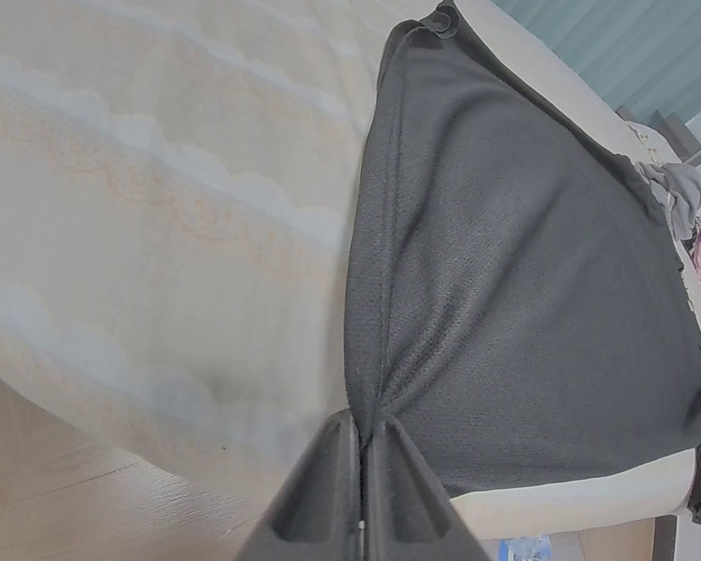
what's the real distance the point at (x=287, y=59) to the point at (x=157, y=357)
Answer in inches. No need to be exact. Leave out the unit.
7
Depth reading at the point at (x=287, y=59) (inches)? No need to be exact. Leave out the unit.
6
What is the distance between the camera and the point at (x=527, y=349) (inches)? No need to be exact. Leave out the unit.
6
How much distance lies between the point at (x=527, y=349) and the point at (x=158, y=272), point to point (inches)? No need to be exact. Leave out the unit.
6
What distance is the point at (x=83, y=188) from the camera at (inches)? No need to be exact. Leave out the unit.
4
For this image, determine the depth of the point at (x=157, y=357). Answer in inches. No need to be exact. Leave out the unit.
3
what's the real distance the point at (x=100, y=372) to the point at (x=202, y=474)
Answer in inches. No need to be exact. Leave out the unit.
2
